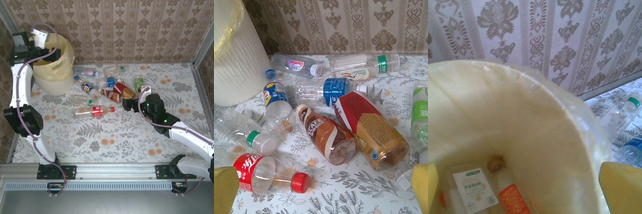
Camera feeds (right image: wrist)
the white-labelled bottle located at 472,189 left-right relation to gripper:
left
the orange-labelled bottle located at 513,196 forward separation from the fingertips along the tool axis:
152 millimetres
jaw tips to the white-labelled bottle located at 472,189 forward along the tool axis:
154 millimetres
the orange-labelled bottle located at 513,196 L-R distance from jaws:
5 millimetres to the left
